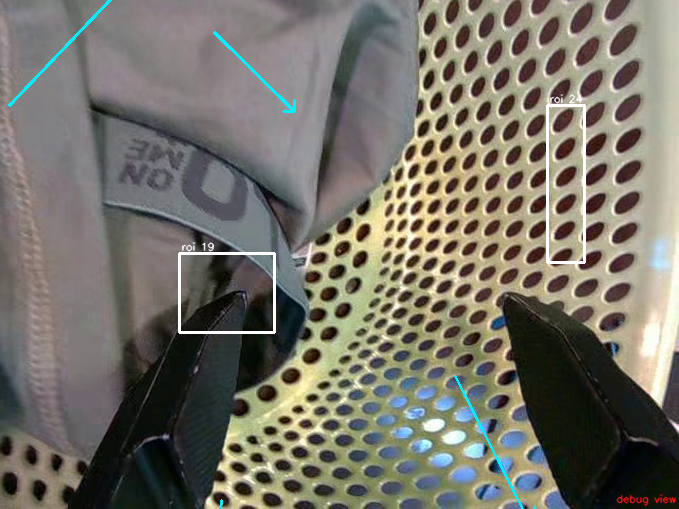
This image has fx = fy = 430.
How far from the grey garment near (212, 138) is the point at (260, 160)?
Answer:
0.6 in.
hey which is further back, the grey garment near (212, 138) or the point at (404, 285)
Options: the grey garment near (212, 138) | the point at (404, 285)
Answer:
the point at (404, 285)
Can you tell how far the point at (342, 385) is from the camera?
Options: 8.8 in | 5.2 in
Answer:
8.8 in
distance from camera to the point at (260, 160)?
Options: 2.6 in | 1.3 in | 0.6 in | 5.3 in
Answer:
5.3 in
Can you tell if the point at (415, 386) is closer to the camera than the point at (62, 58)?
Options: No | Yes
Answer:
No
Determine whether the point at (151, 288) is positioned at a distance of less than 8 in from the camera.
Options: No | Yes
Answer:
Yes
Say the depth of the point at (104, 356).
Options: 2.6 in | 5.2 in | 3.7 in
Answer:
3.7 in
